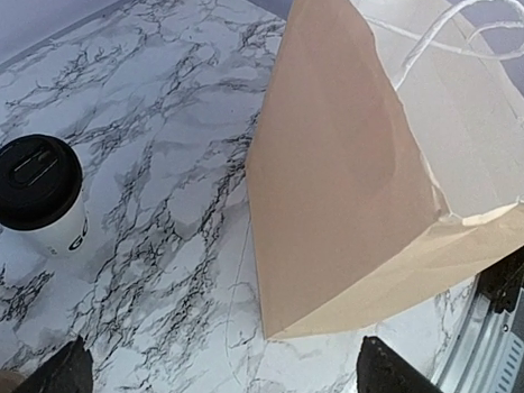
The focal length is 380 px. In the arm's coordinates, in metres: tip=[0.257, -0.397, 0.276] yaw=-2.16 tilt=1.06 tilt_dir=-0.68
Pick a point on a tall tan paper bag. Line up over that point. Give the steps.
Tall tan paper bag: at (388, 194)
Going straight down, the gripper lands at: (184, 389)
Error right in the picture ≈ 0.078 m
Error up in the picture ≈ 0.069 m
Picture right, in the arm's axes = (cos(yaw), sin(yaw)) = (cos(-2.16), sin(-2.16)) = (-0.556, -0.831)
Picture up, in the arm's axes = (-sin(yaw), cos(yaw)) = (0.831, -0.556)
Move = error right * picture right + error up * picture up = 0.078 * (-0.556, -0.831) + 0.069 * (0.831, -0.556) = (0.014, -0.103) m
Goal = tip + move = (0.257, -0.397) + (0.014, -0.103) = (0.271, -0.500) m
Distance to move = sqrt(0.014^2 + (-0.103)^2) = 0.104 m
Lined up before the move (within 0.02 m)? 0.104 >= 0.02, so no
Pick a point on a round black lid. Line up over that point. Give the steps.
Round black lid: at (35, 175)
Going straight down, the gripper lands at: (184, 389)
Error right in the picture ≈ -0.129 m
Error up in the picture ≈ 0.147 m
Picture right, in the arm's axes = (cos(yaw), sin(yaw)) = (cos(-2.16), sin(-2.16)) = (-0.556, -0.831)
Picture up, in the arm's axes = (-sin(yaw), cos(yaw)) = (0.831, -0.556)
Move = error right * picture right + error up * picture up = -0.129 * (-0.556, -0.831) + 0.147 * (0.831, -0.556) = (0.194, 0.025) m
Goal = tip + move = (0.257, -0.397) + (0.194, 0.025) = (0.451, -0.372) m
Distance to move = sqrt(0.194^2 + 0.025^2) = 0.196 m
Lined up before the move (within 0.02 m)? 0.196 >= 0.02, so no
